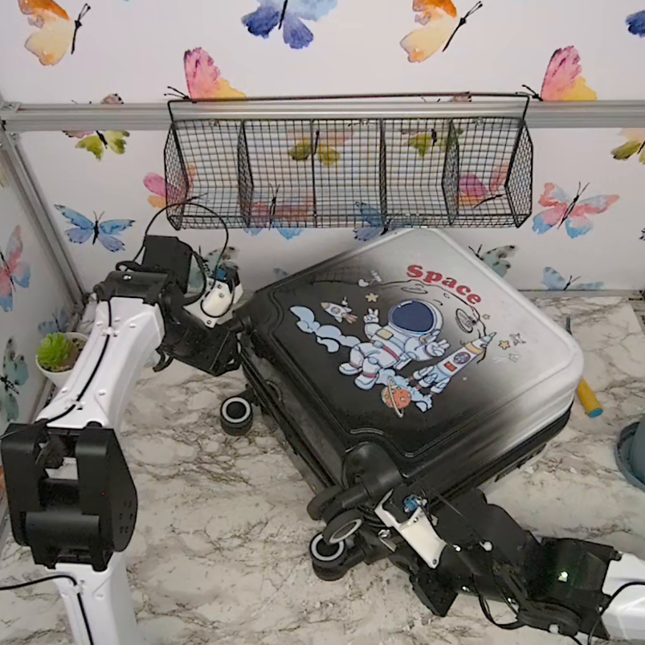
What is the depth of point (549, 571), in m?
0.584
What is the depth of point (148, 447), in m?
1.015
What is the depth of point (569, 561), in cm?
57.9
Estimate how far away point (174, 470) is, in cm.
98.7
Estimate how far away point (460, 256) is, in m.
0.970
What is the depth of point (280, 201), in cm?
112.9
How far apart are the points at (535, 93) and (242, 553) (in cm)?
83.8
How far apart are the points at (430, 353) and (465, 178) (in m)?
0.355
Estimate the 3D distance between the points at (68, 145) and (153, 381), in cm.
42.3
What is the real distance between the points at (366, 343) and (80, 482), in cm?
44.5
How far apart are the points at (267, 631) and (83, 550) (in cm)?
38.3
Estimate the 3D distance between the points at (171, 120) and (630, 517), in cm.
93.6
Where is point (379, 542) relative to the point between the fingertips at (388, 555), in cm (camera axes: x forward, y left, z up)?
-0.4, 1.2, 1.8
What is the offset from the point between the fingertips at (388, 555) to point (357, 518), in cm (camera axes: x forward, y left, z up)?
-5.5, 4.1, 6.2
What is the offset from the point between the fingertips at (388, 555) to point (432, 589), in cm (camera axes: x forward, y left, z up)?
-9.7, -4.1, -0.5
